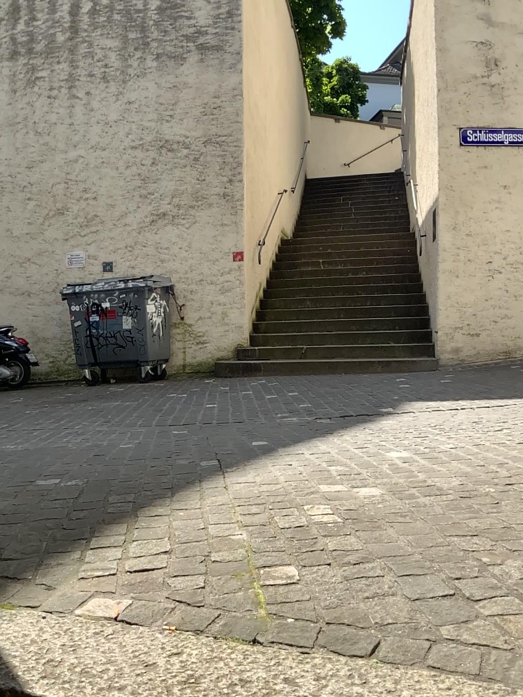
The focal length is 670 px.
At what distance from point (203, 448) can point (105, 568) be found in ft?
5.10

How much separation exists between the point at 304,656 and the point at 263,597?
11.0 inches

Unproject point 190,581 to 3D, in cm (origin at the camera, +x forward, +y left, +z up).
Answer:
(160, 17, -56)

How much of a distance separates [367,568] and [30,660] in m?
0.80

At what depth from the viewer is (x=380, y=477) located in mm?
2522

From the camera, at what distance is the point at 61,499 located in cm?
237

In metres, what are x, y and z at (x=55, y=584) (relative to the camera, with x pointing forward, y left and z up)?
(1.62, 0.50, -0.58)

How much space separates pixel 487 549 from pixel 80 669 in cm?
105

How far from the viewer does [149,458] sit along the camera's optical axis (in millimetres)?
3082

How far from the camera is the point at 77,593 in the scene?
5.11 ft

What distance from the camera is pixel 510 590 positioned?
1.47 m

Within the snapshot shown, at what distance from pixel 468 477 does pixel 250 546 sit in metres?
1.02

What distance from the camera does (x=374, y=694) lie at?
1.10m

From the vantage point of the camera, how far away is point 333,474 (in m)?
2.59

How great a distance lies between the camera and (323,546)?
180 centimetres

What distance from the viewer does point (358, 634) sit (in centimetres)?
130

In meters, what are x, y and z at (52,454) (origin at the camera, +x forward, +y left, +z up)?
(3.23, 1.01, -0.52)
